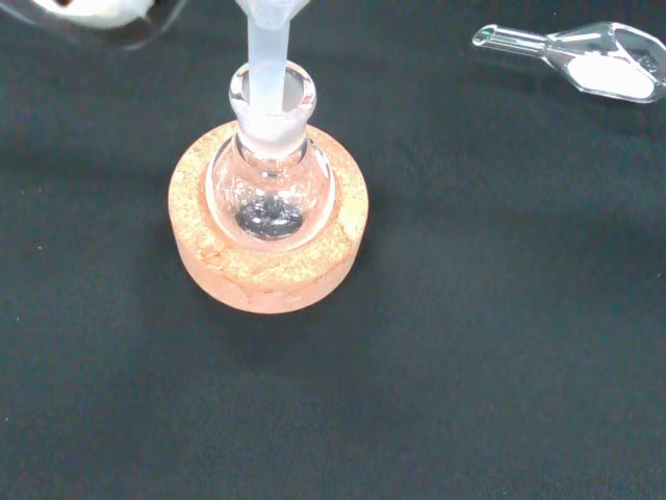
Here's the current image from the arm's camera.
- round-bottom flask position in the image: (272, 177)
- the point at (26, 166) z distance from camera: 274 millimetres.
